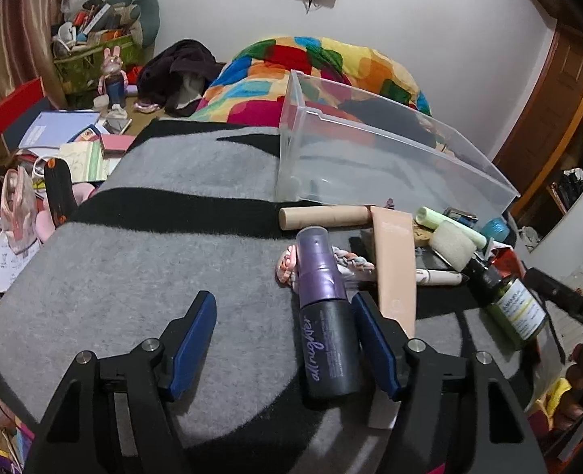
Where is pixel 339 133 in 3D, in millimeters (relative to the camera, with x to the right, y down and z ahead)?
(31, -66, 148)

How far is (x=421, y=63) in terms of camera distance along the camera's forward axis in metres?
1.286

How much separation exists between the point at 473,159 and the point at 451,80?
184.5 centimetres

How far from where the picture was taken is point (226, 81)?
2.041ft

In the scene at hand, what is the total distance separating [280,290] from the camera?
0.135 m

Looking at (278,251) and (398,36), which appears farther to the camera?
(398,36)

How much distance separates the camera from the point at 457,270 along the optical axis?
0.160 metres

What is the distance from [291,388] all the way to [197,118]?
0.508 metres

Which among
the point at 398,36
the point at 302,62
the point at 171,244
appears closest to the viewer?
the point at 171,244

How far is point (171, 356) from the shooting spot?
66mm

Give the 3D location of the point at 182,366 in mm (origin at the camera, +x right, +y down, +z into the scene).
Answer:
(-35, 42, 66)

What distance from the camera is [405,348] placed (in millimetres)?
71

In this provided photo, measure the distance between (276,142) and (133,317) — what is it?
0.213 meters

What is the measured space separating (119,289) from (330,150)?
6.12 inches

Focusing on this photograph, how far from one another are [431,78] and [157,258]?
2067mm

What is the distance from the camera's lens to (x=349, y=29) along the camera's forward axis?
116.9cm

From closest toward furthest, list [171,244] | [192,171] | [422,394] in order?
[422,394] → [171,244] → [192,171]

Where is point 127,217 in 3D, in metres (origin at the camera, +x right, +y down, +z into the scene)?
(-0.109, -0.013, 0.140)

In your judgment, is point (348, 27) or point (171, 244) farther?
point (348, 27)

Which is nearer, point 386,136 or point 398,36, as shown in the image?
point 386,136

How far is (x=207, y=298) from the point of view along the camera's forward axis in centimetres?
10.2

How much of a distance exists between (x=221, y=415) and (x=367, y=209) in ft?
0.544

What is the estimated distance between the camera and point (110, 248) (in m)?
0.122
